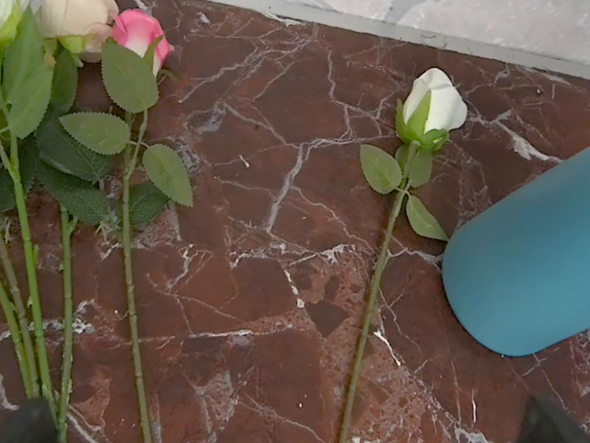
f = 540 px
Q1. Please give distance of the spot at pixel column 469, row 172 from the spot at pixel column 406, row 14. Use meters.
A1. 0.183 meters

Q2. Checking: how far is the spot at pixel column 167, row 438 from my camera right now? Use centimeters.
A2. 35.5 centimeters

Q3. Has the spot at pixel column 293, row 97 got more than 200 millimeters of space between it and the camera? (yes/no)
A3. yes

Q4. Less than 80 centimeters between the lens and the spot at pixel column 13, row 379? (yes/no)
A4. yes

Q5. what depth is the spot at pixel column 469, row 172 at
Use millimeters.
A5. 500 millimeters

